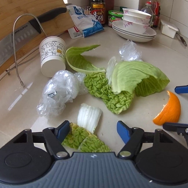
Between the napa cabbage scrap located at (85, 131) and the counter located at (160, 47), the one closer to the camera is the napa cabbage scrap.
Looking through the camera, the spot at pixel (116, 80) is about 7.1in away.
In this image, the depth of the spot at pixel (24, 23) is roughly 7.0in.
